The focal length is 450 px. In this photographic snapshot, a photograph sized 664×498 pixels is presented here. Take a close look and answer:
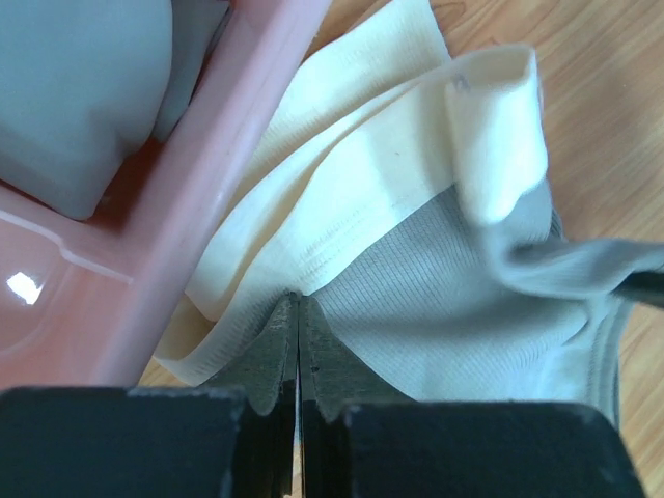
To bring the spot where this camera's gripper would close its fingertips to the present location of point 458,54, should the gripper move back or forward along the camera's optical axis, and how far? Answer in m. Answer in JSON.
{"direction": "forward", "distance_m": 0.019}

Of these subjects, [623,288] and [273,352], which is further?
[623,288]

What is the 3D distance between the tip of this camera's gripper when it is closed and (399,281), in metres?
0.04

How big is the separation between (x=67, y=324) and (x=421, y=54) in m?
0.14

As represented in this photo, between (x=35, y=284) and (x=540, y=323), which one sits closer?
(x=35, y=284)

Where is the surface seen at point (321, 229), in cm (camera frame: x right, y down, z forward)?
(-0.4, -0.6, 14.5)

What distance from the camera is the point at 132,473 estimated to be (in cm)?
3.0

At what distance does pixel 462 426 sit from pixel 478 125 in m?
0.12

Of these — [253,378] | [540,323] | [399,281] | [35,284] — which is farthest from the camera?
[540,323]

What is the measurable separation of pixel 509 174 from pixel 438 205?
2.7 cm

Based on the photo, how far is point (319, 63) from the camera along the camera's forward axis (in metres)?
0.14

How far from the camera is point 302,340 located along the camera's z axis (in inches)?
4.10

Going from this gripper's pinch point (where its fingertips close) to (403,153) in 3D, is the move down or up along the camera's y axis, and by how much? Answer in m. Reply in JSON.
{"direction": "up", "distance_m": 0.051}

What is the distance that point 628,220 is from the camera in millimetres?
223

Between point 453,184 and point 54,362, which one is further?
point 453,184

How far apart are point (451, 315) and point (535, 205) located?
2.02 inches

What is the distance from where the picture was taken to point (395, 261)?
0.16 metres

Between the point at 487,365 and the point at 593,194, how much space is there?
10.0 centimetres

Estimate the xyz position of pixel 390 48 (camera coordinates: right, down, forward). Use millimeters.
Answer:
(19, -67, 152)

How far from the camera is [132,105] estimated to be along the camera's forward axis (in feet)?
0.26

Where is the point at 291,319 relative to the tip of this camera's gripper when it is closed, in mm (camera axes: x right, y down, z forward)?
(0, 0, -30)

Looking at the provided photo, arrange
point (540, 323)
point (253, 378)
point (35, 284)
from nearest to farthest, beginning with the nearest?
1. point (253, 378)
2. point (35, 284)
3. point (540, 323)

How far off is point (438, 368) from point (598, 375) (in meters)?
0.10

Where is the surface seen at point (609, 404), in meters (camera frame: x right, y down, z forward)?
(0.135, 0.076, 0.226)

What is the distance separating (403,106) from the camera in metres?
0.15

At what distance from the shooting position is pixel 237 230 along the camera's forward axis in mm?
138

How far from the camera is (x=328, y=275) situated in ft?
0.49
